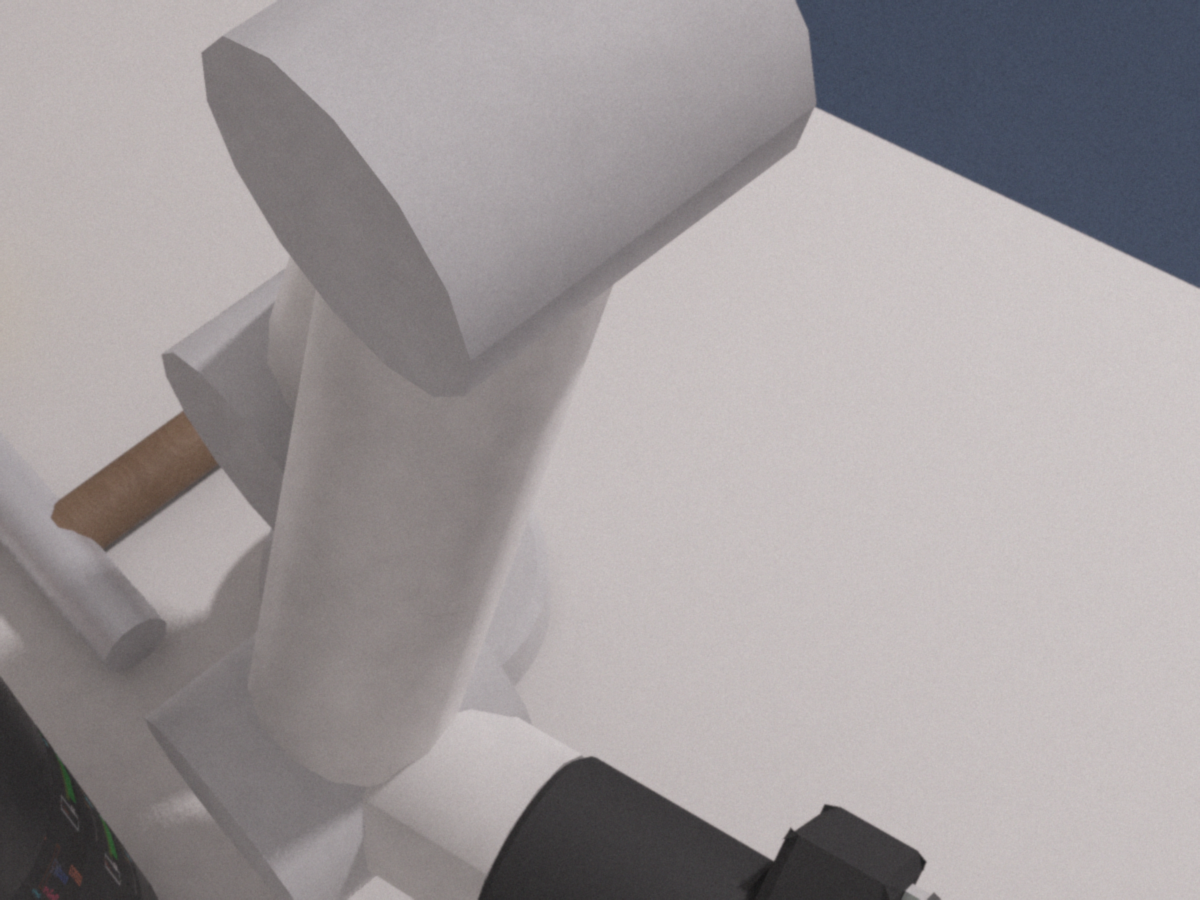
**How far into the scene is point (x=35, y=35), counting from the camera (millimetres)? Tell me briefly.**
Roughly 888mm from the viewpoint.

**How far into the scene is point (x=376, y=882), counting from the camera (millimetres)? Tell me briefly.**
Roughly 696mm from the viewpoint.

**How far into the scene is point (x=893, y=845), counting from the camera (millimetres)? Tell me briefly.**
Roughly 556mm from the viewpoint.

**How far into the scene is point (x=45, y=558), counting from the camera (millimetres)? Tell me briefly.**
Roughly 732mm from the viewpoint.

**How far into the scene is point (x=984, y=598), counting from the camera (millimetres)? Tell me briefly.**
Roughly 746mm from the viewpoint.

**How far into the scene is point (x=947, y=142), counting from the camera (millimetres)? Tell me briefly.**
Roughly 1865mm from the viewpoint.

**Looking at this photo, what's the depth of point (x=641, y=795) (millimetres)? Tell me briefly.**
Depth: 566mm.

